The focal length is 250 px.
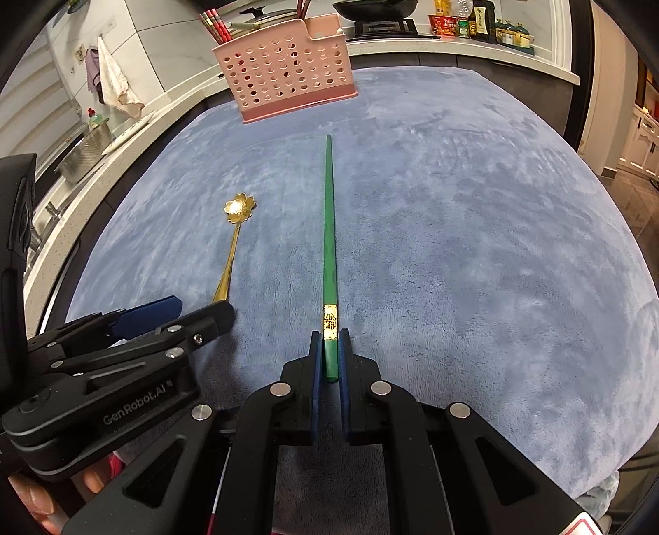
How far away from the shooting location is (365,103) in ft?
0.943

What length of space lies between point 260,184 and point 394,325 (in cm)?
17.8

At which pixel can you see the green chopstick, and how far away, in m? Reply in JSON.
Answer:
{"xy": [328, 230], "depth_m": 0.169}

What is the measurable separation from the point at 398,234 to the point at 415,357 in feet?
0.256

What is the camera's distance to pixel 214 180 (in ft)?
0.827

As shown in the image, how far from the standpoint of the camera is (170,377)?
7.3 centimetres

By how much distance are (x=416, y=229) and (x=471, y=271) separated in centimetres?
4.5

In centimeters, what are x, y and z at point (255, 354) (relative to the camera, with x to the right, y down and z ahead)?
(-4.2, 4.3, 13.4)

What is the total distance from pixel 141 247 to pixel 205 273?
127 mm

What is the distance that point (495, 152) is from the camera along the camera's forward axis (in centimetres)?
18.5

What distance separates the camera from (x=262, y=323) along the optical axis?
0.143m

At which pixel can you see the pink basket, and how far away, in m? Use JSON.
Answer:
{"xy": [288, 69], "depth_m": 0.267}

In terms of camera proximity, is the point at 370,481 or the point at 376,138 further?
the point at 376,138

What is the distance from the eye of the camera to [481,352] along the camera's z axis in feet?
0.351

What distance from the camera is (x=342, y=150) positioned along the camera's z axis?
22.5 centimetres

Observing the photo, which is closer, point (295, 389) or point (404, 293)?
point (295, 389)

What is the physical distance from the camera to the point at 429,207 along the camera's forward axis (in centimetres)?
16.3

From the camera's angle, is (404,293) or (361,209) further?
(361,209)

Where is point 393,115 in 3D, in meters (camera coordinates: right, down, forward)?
(0.074, -0.192, 0.253)
